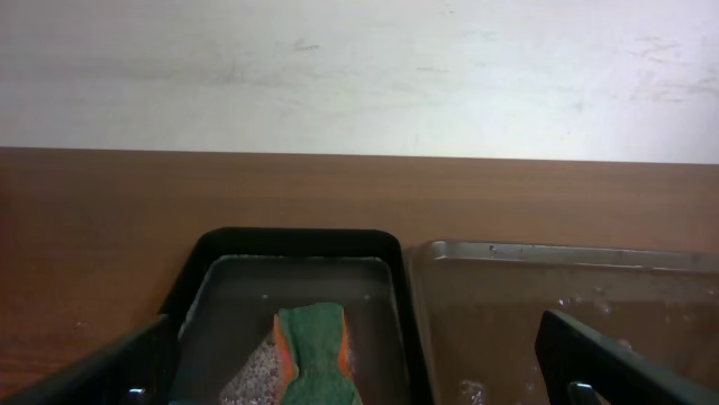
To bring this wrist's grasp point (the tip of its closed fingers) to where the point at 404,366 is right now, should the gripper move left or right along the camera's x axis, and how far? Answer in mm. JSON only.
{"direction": "right", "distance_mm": 34}

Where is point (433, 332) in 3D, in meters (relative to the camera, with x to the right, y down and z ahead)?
(0.060, 0.108, 0.305)

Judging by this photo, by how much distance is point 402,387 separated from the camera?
0.258m

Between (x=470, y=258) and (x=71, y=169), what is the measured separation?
1.886 ft

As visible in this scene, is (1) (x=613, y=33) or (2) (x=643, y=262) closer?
(2) (x=643, y=262)

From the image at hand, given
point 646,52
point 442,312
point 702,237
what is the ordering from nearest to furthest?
point 442,312
point 702,237
point 646,52

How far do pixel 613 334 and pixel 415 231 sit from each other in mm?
214

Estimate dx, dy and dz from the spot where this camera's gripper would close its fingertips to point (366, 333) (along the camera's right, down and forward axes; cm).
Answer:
(0.5, 7.2, 20.2)

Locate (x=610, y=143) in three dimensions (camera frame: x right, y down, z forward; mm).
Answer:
(443, -107, 642)

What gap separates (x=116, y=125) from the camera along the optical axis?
1.911 feet

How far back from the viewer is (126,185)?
50.2 centimetres

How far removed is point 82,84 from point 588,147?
83.8 centimetres

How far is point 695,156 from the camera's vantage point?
66.3 cm

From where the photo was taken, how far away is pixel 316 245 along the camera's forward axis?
0.364 m

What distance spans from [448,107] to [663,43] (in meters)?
0.341

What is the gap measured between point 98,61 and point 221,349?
0.501 meters

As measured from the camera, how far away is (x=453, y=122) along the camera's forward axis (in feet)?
1.995

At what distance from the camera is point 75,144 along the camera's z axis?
23.44 inches

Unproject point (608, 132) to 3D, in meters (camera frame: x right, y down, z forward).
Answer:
(0.431, -0.124, 0.631)

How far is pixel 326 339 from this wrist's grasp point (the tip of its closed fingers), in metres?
0.177

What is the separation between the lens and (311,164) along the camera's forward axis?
1.920 feet

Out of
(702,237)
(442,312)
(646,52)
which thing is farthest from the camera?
(646,52)

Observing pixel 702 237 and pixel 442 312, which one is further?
pixel 702 237

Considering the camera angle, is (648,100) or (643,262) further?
(648,100)

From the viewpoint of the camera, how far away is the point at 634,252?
0.397 metres

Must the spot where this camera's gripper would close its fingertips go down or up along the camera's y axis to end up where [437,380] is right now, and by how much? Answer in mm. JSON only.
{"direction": "down", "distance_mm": 96}

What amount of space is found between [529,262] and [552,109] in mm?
336
